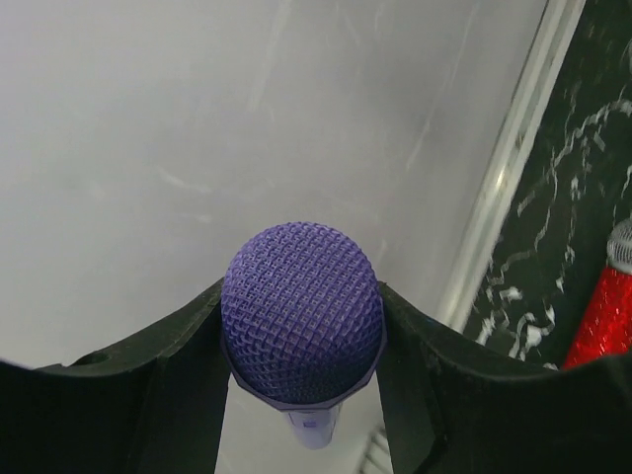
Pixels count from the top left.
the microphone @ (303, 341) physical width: 2 inches
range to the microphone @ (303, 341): 4 inches
